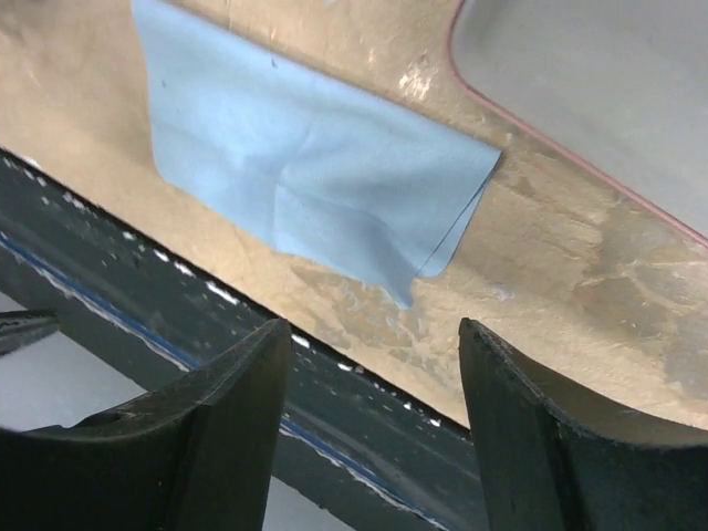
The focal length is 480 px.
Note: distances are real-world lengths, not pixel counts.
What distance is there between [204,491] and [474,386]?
73mm

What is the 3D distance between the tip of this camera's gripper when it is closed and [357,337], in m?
0.064

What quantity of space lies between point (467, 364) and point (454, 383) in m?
0.068

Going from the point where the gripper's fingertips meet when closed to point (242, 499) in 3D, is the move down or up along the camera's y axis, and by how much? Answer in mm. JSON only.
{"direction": "down", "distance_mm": 21}

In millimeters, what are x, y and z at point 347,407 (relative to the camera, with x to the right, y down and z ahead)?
(-3, 69, 231)

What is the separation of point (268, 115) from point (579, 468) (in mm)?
154

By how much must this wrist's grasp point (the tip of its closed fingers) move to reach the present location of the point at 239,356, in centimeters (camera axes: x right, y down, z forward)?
(-3.1, -0.7, -3.7)

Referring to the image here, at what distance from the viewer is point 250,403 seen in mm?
105

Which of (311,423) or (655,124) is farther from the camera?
(311,423)

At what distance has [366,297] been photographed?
0.198 metres

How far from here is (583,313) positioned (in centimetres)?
15.8

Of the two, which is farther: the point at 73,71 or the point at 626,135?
the point at 73,71

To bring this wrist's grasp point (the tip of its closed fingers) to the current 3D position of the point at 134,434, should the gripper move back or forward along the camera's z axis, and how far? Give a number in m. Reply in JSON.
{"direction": "back", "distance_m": 0.085}

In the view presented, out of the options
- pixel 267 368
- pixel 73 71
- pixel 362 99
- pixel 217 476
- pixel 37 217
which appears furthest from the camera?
pixel 37 217

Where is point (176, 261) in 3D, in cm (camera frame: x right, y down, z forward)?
(-8.7, -0.2, 23.9)

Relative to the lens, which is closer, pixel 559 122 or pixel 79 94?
pixel 559 122

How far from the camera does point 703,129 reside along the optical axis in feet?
0.387

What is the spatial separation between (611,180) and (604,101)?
2.3cm

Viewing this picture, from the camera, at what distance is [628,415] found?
0.075 meters

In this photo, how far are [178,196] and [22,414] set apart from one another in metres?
0.331

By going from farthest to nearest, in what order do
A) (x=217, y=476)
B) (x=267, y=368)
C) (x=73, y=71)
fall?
1. (x=73, y=71)
2. (x=267, y=368)
3. (x=217, y=476)

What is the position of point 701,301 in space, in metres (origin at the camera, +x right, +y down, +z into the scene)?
(0.105, 0.011, 0.139)

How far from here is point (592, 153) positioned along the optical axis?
5.24 inches

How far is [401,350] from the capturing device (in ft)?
0.667

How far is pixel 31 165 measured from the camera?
0.257m

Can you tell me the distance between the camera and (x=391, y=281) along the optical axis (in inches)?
7.41

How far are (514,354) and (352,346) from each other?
0.112 metres
